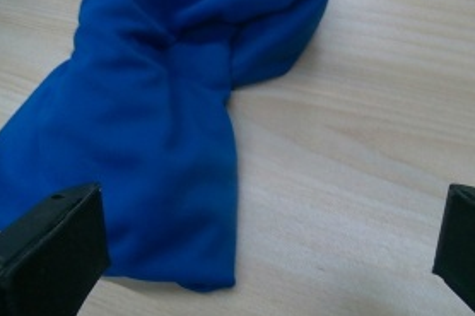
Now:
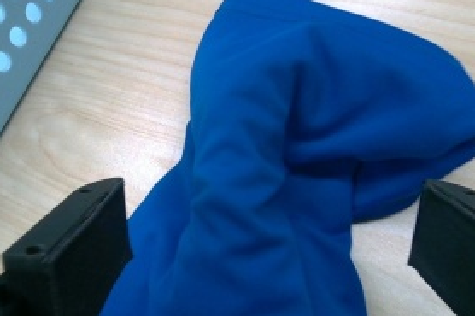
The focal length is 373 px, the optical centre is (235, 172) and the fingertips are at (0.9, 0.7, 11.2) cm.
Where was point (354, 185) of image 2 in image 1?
[231, 48]
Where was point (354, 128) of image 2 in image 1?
out of view
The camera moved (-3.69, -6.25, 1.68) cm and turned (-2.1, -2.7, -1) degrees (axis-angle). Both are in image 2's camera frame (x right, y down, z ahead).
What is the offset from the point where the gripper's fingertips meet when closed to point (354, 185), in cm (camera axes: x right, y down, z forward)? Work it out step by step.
Same point in image 1: (231, 48)
Lens distortion: small
With the camera's turn undone = (231, 48) rotated by (2.1, 2.7, 1) degrees = (251, 33)
Parallax in y = 33 - 185 = -152 px
Pixels from centre = 33 - 172 = -139 px
Depth = (focal length × move down - pixels from centre × move ahead) / parallax = (373 × (-6.25) - (-139) × 1.68) / (-152) = (-2331.25 - (-233.52)) / (-152) = -2097.73 / (-152) = 13.8 cm
Right of the camera = (x - centre x) × depth / focal length = (354 - 235) × 13.8 / 373 = 4.4 cm
Down from the camera = (y - centre y) × depth / focal length = (185 - 172) × 13.8 / 373 = 0.5 cm
Offset = (right, down, depth) - fingertips = (4.4, 0.5, 13.8) - (0.9, 0.7, 11.2) = (3.5, -0.2, 2.6) cm
Is that point where the fingertips would close? no
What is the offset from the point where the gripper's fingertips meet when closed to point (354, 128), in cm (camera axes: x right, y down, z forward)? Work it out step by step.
Same point in image 1: out of view, so can't triangulate
Depth ≈ 12.6 cm
Right of the camera = (x - centre x) × depth / focal length = (354 - 235) × 12.6 / 373 = 4.0 cm
Down from the camera = (y - centre y) × depth / focal length = (128 - 172) × 12.6 / 373 = -1.5 cm
Offset = (right, down, depth) - fingertips = (4.0, -1.5, 12.6) - (0.9, 0.7, 11.2) = (3.1, -2.2, 1.4) cm
Is that point where the fingertips would close? no
